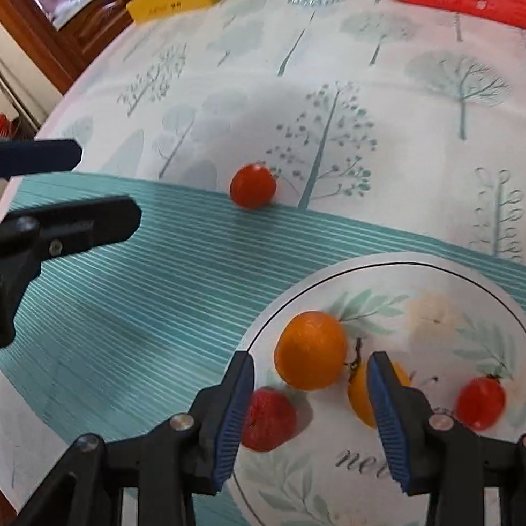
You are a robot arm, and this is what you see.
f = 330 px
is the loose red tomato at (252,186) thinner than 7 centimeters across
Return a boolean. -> True
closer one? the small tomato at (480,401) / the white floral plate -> The small tomato.
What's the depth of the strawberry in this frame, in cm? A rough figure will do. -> About 15 centimeters.
